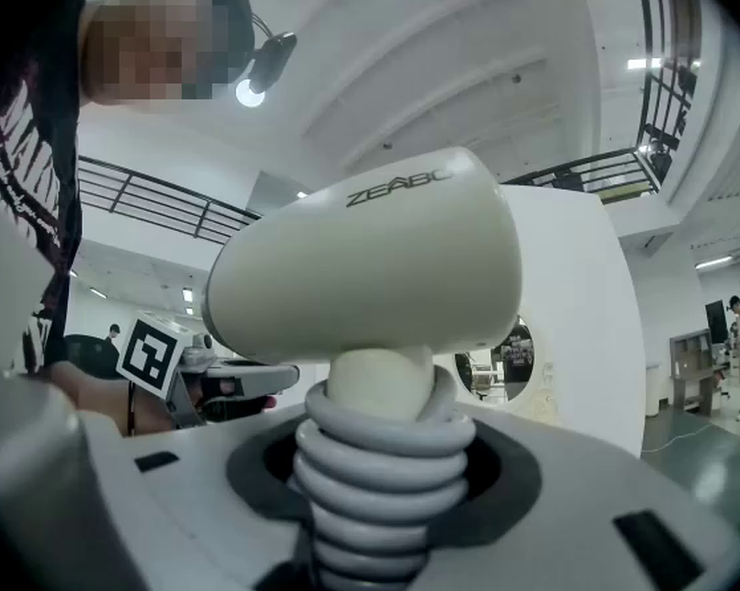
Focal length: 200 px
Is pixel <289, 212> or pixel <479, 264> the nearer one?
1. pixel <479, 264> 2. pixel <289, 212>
1. pixel <479, 264>

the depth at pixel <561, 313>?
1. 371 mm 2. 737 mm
2. 737 mm

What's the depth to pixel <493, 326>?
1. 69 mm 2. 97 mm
1. 69 mm

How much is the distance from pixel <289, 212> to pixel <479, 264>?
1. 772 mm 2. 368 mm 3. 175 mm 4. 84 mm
4. 84 mm

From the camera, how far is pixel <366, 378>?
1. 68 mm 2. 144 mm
1. 68 mm

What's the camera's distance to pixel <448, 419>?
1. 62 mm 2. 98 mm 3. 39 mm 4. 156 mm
1. 62 mm

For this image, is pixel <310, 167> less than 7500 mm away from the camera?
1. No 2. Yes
2. Yes

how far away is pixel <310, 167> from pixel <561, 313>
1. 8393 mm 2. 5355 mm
2. 5355 mm

